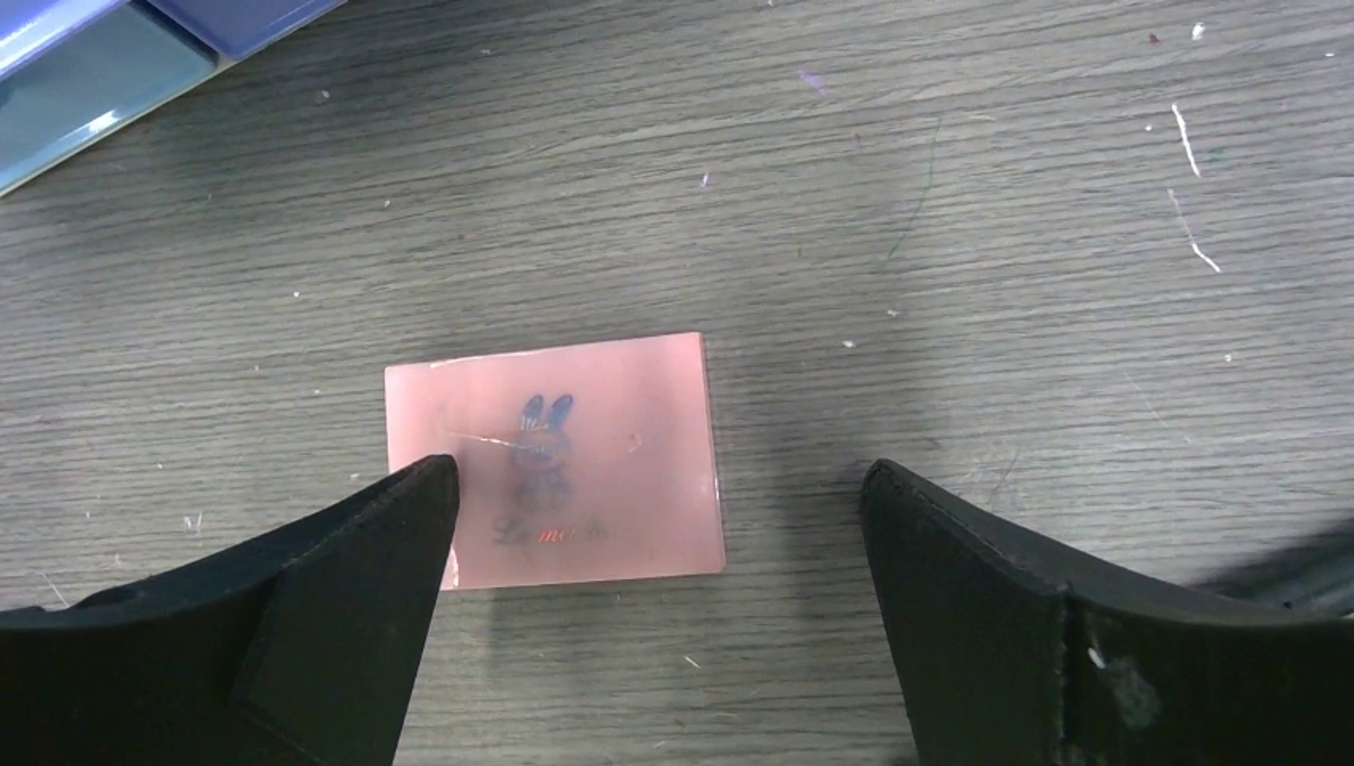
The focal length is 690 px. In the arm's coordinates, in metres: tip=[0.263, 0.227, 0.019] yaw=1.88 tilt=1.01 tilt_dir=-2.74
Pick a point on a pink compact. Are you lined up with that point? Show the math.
Pink compact: pixel (570, 423)
Where the gripper would land if lowered vertically: (656, 475)
Gap right in the image ≈ -0.019 m
Gap up in the image ≈ 0.011 m
Image right, in the arm's axes = (cos(yaw), sin(yaw)) = (cos(1.88), sin(1.88)) = (-0.304, 0.953)
Image up, in the arm's axes = (-sin(yaw), cos(yaw)) = (-0.953, -0.304)
Move = gap right × image right + gap up × image up = -0.019 × (-0.304, 0.953) + 0.011 × (-0.953, -0.304) = (-0.005, -0.021) m
Goal = tip + move = (0.263, 0.227) + (-0.005, -0.021) = (0.258, 0.206) m
Length of the move = √((-0.005)² + (-0.021)²) = 0.022 m
Lined up (within 0.02 m)? 0.022 ≥ 0.02, so no
